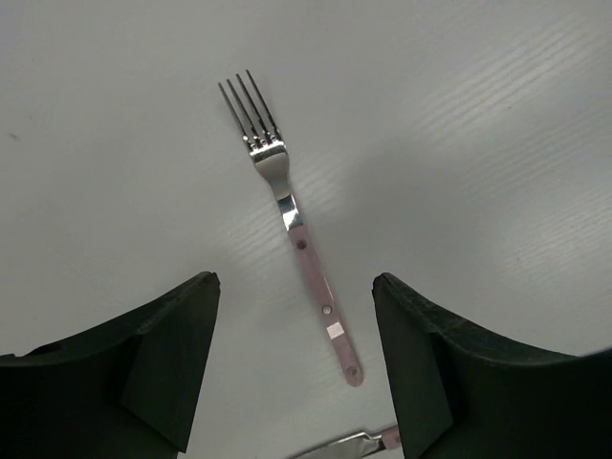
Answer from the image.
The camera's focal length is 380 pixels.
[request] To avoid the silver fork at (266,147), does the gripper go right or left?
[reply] right
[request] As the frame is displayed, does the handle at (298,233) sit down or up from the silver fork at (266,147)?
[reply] down
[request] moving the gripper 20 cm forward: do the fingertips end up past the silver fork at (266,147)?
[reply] yes
